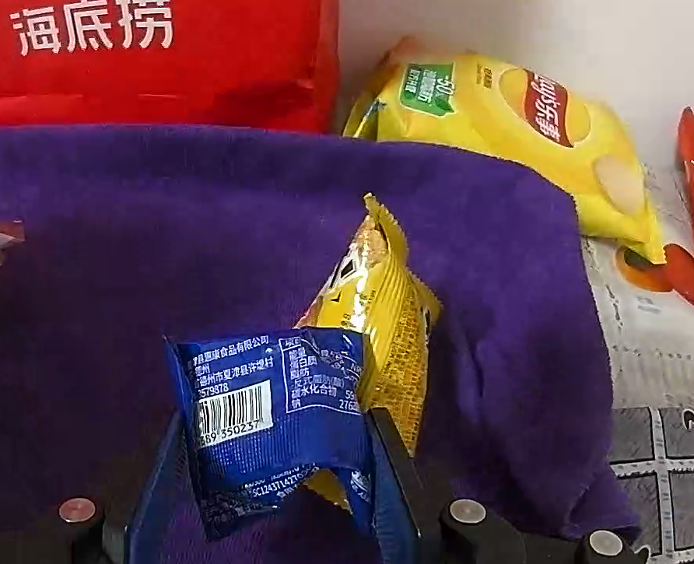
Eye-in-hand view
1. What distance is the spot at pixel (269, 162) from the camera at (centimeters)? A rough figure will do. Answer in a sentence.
The distance from the camera to the spot at pixel (269, 162) is 21 cm.
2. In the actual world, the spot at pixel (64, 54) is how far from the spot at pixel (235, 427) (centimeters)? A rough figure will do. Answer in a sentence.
The Euclidean distance from the spot at pixel (64, 54) to the spot at pixel (235, 427) measures 20 cm.
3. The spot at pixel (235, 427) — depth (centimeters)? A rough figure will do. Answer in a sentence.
From the viewpoint of this photo, the spot at pixel (235, 427) is 10 cm away.
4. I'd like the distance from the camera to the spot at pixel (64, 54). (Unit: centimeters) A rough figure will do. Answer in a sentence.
The spot at pixel (64, 54) is at a depth of 19 cm.
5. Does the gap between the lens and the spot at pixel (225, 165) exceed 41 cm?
No.
